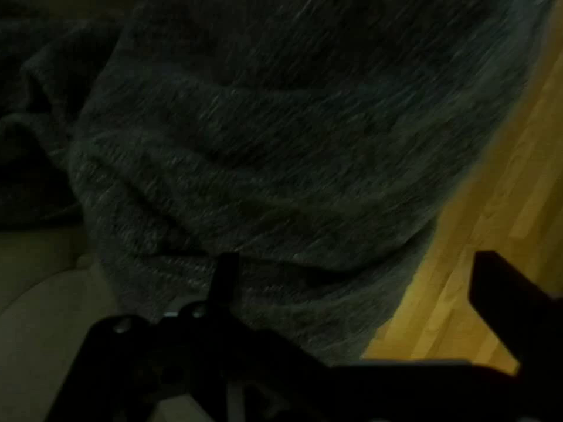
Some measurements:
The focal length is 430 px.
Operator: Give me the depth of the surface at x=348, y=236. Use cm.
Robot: 27.9 cm.
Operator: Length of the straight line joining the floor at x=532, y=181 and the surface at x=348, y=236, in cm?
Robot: 101.4 cm.
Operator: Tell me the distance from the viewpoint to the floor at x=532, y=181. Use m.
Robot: 1.097 m.
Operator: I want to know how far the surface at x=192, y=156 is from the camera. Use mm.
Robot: 253 mm.
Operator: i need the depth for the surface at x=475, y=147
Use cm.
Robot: 26.9 cm.
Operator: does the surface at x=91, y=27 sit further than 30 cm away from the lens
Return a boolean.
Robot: True
